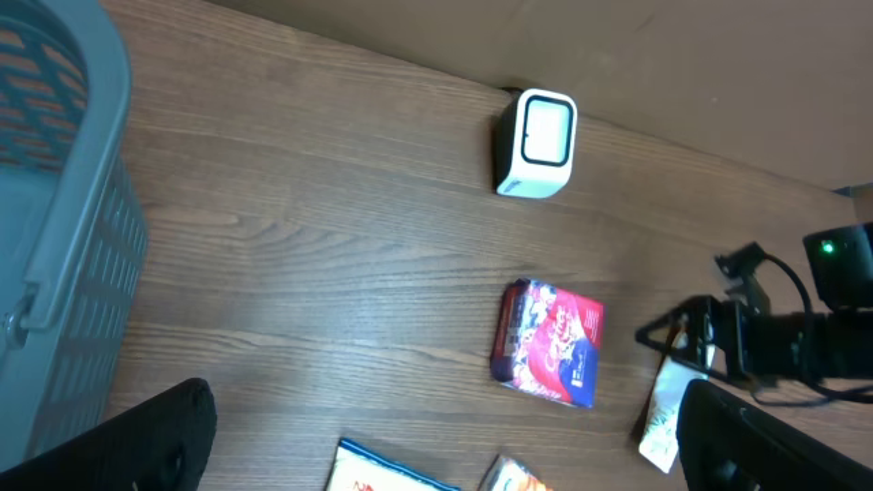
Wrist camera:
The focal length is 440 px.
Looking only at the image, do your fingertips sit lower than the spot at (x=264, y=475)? no
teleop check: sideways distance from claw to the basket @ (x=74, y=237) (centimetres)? left by 16.6 cm
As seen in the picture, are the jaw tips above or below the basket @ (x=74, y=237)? below
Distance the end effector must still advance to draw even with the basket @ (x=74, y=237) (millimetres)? roughly 110 mm
